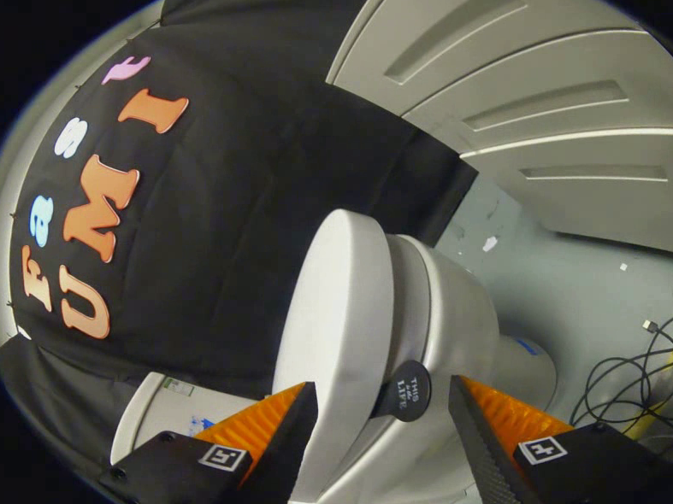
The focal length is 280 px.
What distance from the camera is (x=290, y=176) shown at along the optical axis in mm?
871

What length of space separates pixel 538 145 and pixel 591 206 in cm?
15.1

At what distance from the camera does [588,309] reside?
362 mm

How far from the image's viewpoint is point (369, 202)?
93.5cm

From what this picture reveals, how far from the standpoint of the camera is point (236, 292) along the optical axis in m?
0.923

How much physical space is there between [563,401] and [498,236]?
519 millimetres

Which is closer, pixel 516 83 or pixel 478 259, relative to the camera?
pixel 516 83

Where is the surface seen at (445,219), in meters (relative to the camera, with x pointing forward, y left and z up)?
(0.968, -0.392, 0.142)

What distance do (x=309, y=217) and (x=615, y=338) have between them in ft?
2.961

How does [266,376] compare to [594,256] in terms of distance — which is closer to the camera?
[594,256]

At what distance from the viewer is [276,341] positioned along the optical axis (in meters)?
0.992

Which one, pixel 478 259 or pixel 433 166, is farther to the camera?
pixel 433 166

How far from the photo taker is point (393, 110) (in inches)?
14.42

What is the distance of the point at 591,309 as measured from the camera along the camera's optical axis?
357 mm

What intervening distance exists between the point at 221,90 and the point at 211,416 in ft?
3.473

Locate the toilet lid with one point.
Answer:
[331,334]

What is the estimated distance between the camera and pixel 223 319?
934 mm

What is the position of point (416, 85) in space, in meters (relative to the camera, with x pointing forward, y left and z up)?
(0.275, -0.084, 0.236)
